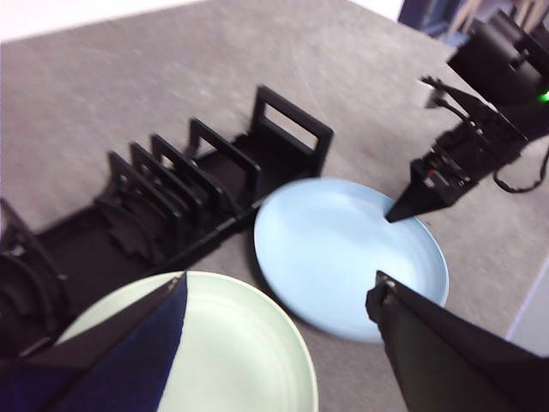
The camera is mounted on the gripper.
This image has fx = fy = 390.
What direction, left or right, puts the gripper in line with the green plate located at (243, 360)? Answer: Left.
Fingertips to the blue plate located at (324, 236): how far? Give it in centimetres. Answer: Approx. 30.9 centimeters.
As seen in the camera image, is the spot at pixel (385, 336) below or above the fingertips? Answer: Below.
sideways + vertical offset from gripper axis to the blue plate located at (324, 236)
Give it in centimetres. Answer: 4.9 centimeters right, 11.3 centimeters down.
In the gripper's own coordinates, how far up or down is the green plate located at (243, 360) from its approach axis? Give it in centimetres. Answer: 16.6 centimeters down.
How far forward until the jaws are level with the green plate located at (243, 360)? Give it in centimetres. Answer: Approx. 15.0 centimeters.
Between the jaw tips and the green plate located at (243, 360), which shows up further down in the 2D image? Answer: The green plate located at (243, 360).
